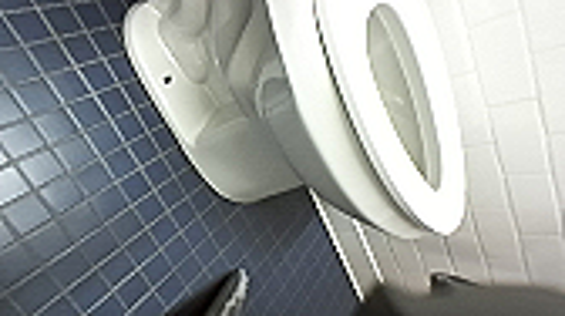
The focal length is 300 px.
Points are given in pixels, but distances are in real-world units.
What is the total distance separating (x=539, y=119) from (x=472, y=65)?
15.9 cm

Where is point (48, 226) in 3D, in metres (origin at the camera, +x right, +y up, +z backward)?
(-0.365, -0.096, -0.476)

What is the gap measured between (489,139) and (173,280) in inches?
28.12

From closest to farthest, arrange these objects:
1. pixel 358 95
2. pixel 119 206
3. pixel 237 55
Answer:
pixel 358 95, pixel 237 55, pixel 119 206

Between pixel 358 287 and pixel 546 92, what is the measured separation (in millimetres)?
755

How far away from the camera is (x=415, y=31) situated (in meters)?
0.477

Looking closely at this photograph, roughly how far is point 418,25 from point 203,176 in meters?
0.506

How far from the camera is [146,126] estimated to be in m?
0.601

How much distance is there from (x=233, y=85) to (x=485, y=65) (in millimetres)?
486

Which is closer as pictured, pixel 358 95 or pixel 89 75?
pixel 358 95

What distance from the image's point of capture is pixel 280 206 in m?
0.844

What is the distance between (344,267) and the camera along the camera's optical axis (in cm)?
99.8

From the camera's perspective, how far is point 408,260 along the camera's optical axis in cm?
89.2

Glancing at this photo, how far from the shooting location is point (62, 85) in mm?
509

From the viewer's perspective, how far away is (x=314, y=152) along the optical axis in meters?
0.370

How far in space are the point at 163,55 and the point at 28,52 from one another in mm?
220

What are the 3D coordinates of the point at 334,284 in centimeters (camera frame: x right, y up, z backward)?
(18.0, -37.7, -96.1)

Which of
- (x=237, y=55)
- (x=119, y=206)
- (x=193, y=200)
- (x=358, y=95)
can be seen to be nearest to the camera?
(x=358, y=95)

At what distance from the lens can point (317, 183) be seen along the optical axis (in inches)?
16.59

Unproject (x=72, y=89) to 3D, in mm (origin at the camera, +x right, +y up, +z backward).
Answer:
(-356, 134, -518)

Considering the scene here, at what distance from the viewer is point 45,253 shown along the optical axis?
46.9 cm

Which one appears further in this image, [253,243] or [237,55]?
[253,243]

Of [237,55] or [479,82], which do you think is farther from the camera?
[479,82]
